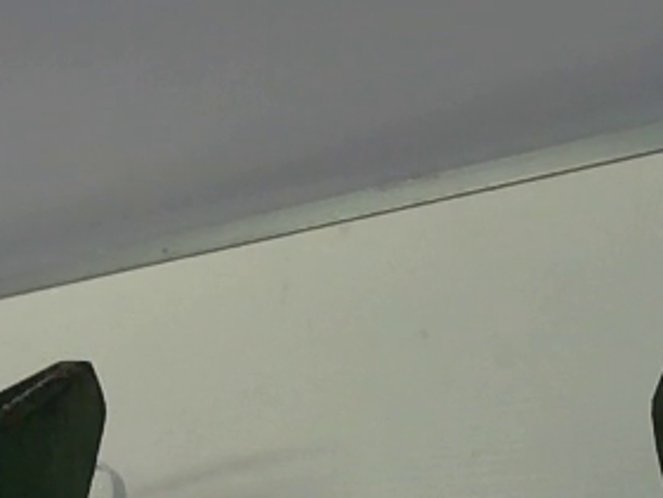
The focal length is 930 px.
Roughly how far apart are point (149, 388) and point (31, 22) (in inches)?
8.50

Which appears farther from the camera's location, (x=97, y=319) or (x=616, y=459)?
(x=97, y=319)

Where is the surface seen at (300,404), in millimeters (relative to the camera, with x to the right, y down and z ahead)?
(-16, 83, 497)

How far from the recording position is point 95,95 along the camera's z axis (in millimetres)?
557

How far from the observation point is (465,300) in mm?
492

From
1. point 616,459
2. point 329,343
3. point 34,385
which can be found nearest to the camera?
point 34,385

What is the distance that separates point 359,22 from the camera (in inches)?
19.62

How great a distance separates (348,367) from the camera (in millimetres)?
498

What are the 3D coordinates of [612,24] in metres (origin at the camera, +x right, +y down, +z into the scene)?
(0.149, -0.119, 0.487)

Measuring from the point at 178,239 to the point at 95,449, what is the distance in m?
0.48

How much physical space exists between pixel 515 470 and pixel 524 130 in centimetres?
21.6

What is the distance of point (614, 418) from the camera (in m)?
0.41

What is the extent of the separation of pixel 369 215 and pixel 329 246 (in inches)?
1.21

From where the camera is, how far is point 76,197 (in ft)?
2.09

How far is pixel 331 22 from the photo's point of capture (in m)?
0.50

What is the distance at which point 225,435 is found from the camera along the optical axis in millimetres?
505

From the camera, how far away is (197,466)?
501mm

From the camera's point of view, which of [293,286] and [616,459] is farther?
[293,286]

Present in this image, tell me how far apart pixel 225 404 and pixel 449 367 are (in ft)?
0.43

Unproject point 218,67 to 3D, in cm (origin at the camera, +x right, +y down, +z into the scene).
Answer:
(-6.4, -10.3, 53.2)

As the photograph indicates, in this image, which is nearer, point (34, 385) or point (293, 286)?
point (34, 385)

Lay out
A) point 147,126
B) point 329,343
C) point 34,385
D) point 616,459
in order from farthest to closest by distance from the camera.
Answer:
point 147,126, point 329,343, point 616,459, point 34,385

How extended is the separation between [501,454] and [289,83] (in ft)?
0.80
